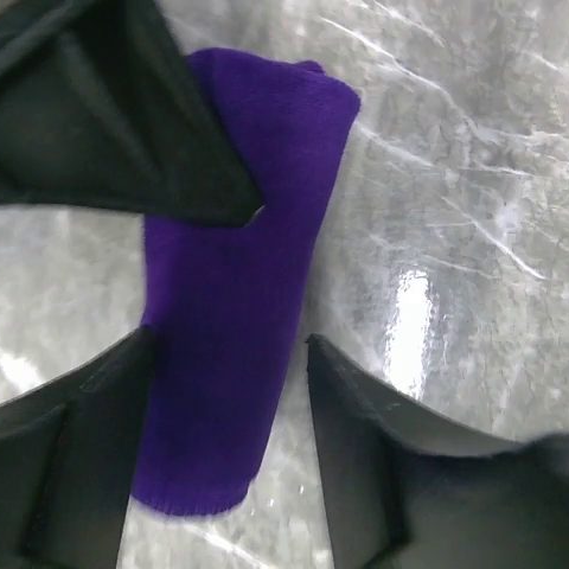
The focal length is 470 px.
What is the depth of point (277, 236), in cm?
15.5
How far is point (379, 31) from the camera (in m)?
0.19
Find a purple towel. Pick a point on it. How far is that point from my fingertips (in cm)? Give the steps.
Where the fingertips would meet: at (230, 342), depth ≈ 14.9 cm
Purple towel: at (224, 287), depth ≈ 15.0 cm
Ahead = object depth - fingertip depth = 15.0 - 14.9 = 0.1 cm
Right of the fingertips ≈ -0.2 cm
Down from the fingertips ≈ -1.8 cm
Total distance = √(ahead² + right² + down²) = √(0.1² + (-0.2)² + (-1.8)²) = 1.8 cm
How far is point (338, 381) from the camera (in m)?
0.10
